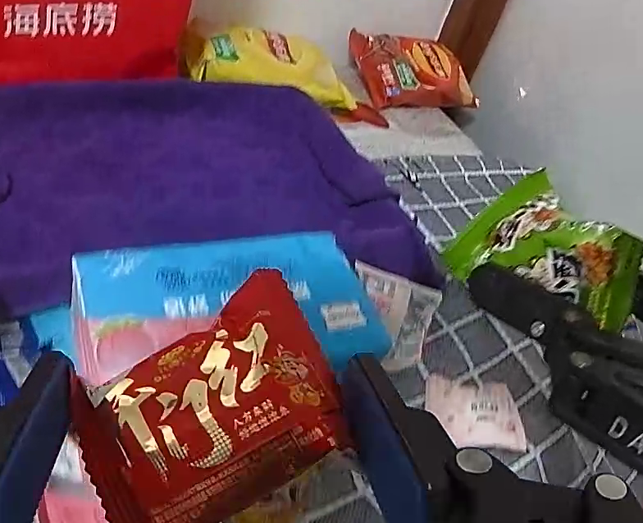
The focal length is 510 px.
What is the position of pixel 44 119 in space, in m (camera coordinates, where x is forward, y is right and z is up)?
(0.355, -0.222, 0.116)

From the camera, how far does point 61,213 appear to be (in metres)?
0.308

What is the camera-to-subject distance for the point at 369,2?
613 mm

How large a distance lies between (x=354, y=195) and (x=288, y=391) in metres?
0.311

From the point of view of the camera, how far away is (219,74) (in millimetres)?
452

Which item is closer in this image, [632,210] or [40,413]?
[40,413]

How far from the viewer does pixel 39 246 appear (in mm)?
283

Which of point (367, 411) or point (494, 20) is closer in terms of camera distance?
point (367, 411)

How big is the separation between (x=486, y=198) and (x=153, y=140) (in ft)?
1.137

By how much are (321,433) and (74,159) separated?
0.334 m

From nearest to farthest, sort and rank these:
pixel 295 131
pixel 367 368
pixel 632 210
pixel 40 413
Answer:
pixel 40 413, pixel 367 368, pixel 295 131, pixel 632 210

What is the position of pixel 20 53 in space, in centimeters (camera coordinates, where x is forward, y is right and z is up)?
(33.3, -24.0, 17.1)

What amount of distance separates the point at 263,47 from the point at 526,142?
1.356 feet

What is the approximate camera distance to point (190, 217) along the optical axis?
1.144 feet

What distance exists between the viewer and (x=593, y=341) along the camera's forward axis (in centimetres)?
14.0

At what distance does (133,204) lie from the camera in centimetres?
33.8

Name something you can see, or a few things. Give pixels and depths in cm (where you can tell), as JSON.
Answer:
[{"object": "red snack packet", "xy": [209, 425], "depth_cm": 9.5}, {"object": "blue box", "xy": [217, 285]}]

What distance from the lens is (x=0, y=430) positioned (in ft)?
0.231
